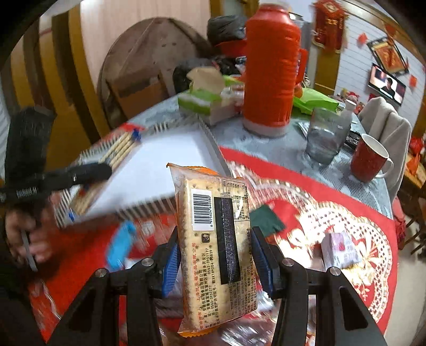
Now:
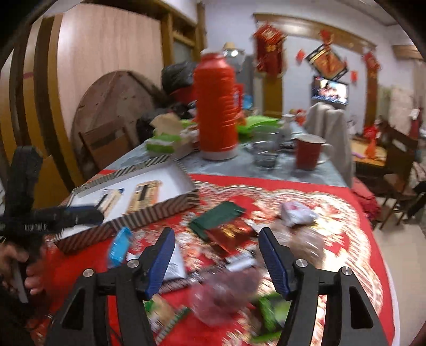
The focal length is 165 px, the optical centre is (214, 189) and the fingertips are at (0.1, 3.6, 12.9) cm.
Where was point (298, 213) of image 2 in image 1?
[342, 257]
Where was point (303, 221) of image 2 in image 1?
[344, 267]
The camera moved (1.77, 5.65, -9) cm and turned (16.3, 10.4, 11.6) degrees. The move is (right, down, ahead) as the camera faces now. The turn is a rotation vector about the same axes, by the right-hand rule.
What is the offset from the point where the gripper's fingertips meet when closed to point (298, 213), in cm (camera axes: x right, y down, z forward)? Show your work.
In image 1: (342, 257)
Lens distortion: too large to triangulate
Depth by eye ~ 23.8 cm
Right of the camera ~ 13.5 cm
Down from the camera ~ 4.0 cm
From the fingertips = (right, down, depth) - fingertips = (13.5, 4.0, 23.8) - (0.1, 3.6, 12.9) = (13.4, 0.4, 10.9) cm
Between the fingers? no
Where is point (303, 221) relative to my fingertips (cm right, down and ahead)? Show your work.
In image 1: (344, 267)
Lens distortion: too large to triangulate
Depth by eye ~ 23.4 cm
Right of the camera ~ 14.5 cm
Down from the camera ~ 5.2 cm
From the fingertips = (right, down, depth) - fingertips = (14.5, 5.2, 23.4) - (0.1, 3.6, 12.9) = (14.4, 1.6, 10.5) cm
Between the fingers? no
